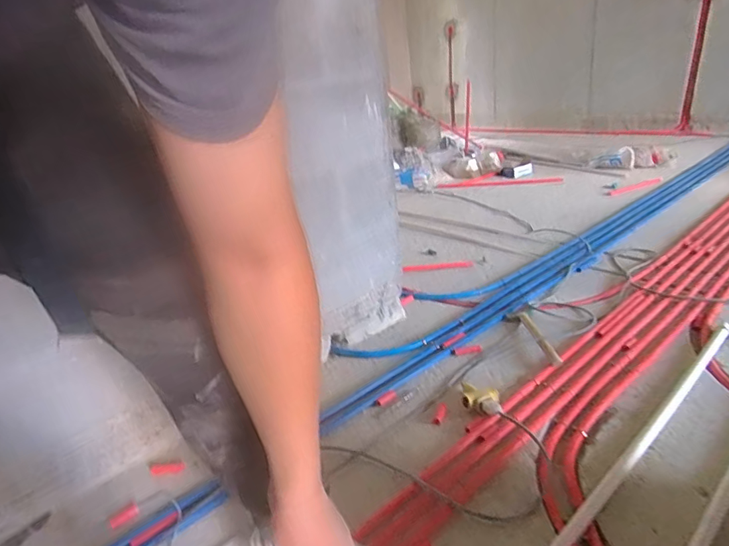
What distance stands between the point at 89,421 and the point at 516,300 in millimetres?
1274

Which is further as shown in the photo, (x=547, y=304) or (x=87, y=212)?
(x=547, y=304)

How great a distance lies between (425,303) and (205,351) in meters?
1.293

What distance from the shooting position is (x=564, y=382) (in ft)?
4.009

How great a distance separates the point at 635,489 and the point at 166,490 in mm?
967

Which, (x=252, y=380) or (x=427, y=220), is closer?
(x=252, y=380)

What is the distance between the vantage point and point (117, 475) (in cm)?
106.2

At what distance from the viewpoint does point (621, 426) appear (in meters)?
1.076

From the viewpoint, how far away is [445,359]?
1373mm

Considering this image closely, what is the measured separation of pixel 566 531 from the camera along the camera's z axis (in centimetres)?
86.1

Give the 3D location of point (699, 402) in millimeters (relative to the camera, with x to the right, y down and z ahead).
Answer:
(797, 308, 1133)

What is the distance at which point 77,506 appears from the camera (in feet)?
3.301

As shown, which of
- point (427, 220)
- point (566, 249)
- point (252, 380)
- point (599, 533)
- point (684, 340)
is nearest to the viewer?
point (252, 380)

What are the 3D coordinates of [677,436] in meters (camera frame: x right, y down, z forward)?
(0.682, 0.357, 1.037)

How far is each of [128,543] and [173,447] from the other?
251 mm

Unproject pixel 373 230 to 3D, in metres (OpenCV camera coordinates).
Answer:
(0.027, -0.126, 1.427)

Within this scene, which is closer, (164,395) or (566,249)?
(164,395)

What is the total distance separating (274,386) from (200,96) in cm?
23.7

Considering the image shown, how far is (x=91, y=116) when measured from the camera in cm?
38.9

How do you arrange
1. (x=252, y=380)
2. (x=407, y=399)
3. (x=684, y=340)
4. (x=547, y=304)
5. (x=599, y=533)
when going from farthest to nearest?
(x=547, y=304), (x=684, y=340), (x=407, y=399), (x=599, y=533), (x=252, y=380)

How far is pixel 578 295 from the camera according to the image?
1.659 m

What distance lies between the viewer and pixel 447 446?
1066 millimetres

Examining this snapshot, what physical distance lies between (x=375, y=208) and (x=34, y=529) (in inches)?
42.93
